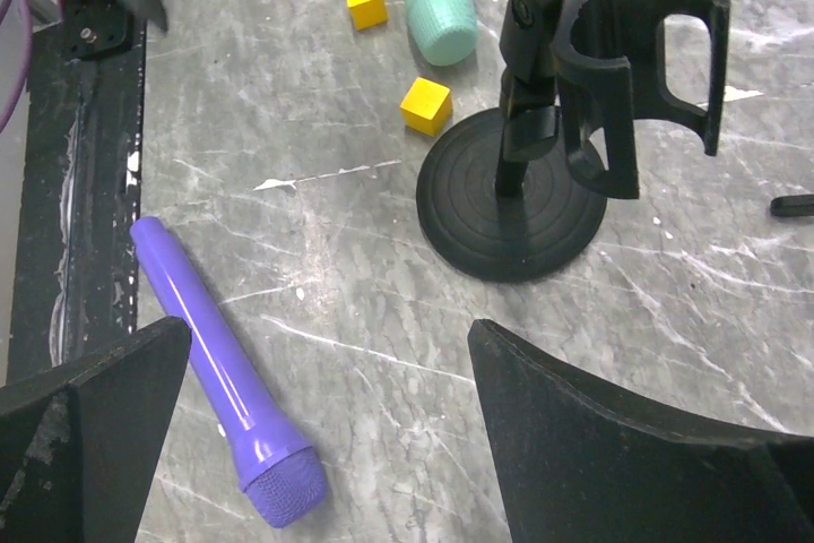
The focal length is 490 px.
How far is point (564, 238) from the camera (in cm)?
29.1
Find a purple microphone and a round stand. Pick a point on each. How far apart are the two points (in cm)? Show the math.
Purple microphone: pixel (283, 481), depth ≈ 27.3 cm
Round stand: pixel (505, 238), depth ≈ 29.9 cm
Difference in the image plane ≈ 19.1 cm
Depth difference = 29.9 − 27.3 = 2.6 cm
Distance = √(difference in the image plane² + depth difference²) = √(19.1² + 2.6²) = 19.3 cm
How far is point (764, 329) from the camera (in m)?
0.26
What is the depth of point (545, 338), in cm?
29.3
